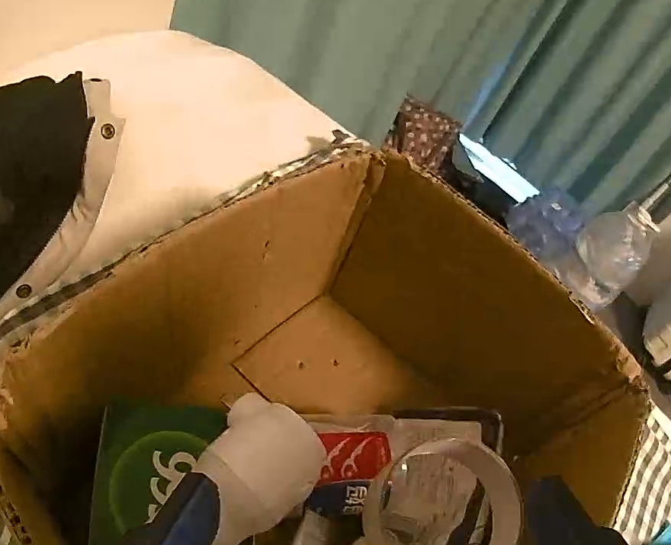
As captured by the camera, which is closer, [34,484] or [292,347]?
[34,484]

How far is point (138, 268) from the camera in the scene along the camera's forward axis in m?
0.175

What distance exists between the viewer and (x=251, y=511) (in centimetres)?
15.8

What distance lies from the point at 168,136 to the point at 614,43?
1838 millimetres

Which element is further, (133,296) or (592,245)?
(592,245)

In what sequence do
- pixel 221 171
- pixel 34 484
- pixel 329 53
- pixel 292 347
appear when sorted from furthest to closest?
1. pixel 329 53
2. pixel 221 171
3. pixel 292 347
4. pixel 34 484

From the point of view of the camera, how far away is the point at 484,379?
299 mm

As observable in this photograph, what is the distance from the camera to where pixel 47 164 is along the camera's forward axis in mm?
313

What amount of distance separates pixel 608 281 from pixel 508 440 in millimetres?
1303

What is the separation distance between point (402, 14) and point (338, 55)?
211 millimetres

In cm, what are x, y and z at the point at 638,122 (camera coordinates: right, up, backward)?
(119.8, 67.3, -156.0)

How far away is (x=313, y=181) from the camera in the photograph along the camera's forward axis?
24.4cm

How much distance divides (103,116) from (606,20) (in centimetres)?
190.0

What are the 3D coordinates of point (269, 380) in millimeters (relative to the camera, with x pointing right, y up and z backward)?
(-46, -73, -312)

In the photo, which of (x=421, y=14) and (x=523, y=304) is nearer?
(x=523, y=304)

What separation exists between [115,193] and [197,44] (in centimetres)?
32.1

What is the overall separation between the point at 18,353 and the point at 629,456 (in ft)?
0.882

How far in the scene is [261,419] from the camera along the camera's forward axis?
17.7 cm

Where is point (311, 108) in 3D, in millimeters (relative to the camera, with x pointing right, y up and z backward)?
(-32, 203, -555)

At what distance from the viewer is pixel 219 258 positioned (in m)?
0.220

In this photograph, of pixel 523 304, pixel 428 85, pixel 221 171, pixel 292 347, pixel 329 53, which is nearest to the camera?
pixel 523 304

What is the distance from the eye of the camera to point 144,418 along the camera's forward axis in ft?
0.639

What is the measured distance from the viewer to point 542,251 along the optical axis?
1501 mm
